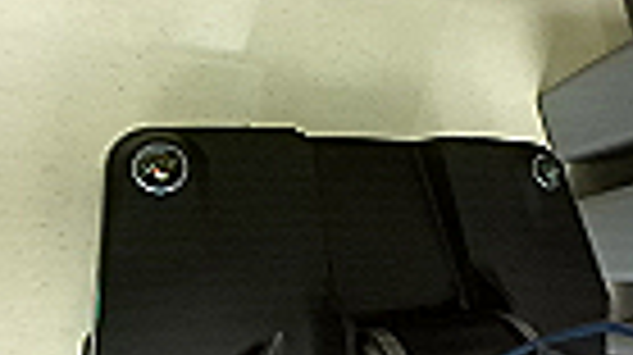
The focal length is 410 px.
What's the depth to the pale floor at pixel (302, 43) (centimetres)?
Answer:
~90 centimetres.
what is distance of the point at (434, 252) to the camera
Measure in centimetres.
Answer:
~53 centimetres.
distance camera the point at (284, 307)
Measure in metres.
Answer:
~0.43 metres.
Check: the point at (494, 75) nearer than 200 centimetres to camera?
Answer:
Yep.
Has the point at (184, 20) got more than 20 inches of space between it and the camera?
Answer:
Yep.
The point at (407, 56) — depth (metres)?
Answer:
~0.98 metres.
